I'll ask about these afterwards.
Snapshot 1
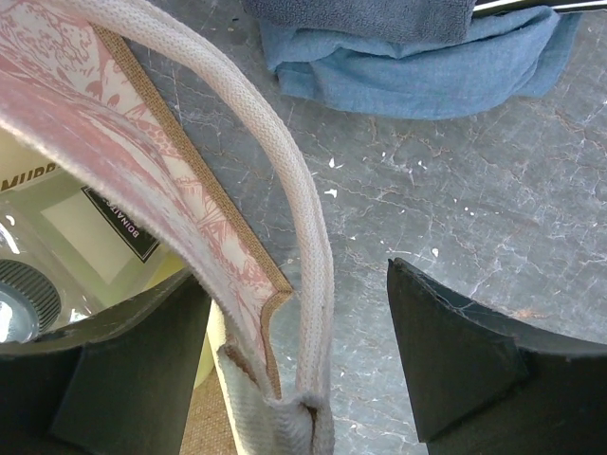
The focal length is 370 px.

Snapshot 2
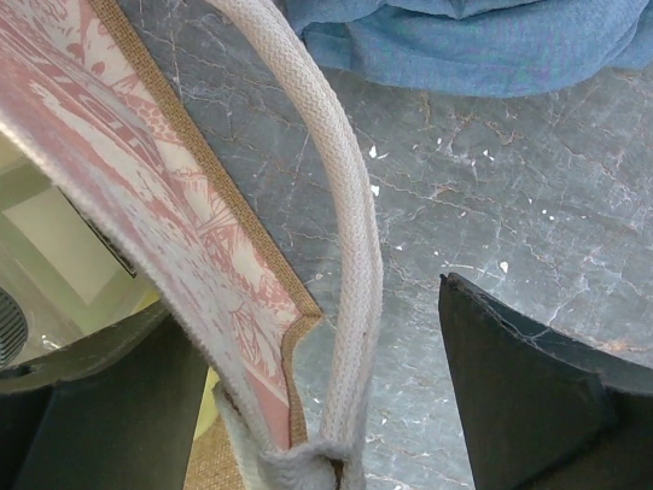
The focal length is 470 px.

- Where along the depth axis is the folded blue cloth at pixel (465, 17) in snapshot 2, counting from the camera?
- roughly 0.240 metres
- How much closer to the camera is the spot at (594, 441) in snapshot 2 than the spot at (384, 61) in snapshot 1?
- 0.181 metres
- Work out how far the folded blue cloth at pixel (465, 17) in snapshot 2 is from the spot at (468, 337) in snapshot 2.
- roughly 0.189 metres
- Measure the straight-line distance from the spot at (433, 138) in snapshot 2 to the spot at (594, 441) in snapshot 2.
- roughly 0.253 metres
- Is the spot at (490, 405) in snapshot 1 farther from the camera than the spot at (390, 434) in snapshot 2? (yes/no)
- no
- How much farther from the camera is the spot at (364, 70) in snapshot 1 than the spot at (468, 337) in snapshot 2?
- 0.128 metres
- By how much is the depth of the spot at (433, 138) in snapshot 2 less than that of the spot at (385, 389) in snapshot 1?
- 0.101 metres
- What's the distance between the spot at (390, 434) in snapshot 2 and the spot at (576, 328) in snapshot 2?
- roughly 0.171 metres
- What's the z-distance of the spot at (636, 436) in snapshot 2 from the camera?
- roughly 0.055 metres
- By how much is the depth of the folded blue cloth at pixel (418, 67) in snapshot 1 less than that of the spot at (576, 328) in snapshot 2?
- 0.115 metres
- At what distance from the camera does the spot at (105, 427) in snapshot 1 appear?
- roughly 0.072 metres
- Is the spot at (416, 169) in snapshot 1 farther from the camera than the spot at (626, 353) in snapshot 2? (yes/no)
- no
